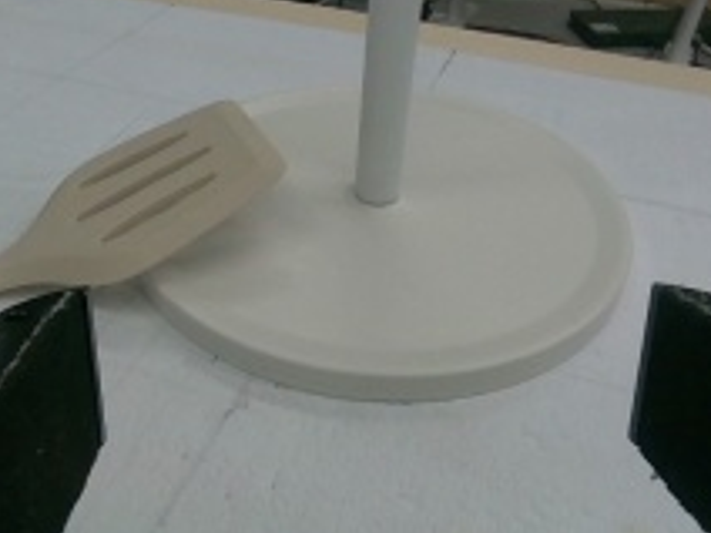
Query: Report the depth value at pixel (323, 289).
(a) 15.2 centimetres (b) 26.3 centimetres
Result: b
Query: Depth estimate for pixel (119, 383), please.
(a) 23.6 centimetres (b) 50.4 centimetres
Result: a
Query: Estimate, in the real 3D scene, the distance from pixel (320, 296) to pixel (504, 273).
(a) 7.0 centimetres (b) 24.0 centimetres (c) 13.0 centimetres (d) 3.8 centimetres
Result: a
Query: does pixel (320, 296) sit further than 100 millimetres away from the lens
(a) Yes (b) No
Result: a
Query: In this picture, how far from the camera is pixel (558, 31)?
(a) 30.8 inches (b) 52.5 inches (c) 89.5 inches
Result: c
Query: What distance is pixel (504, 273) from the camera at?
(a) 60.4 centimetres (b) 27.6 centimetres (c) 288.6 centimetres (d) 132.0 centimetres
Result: b
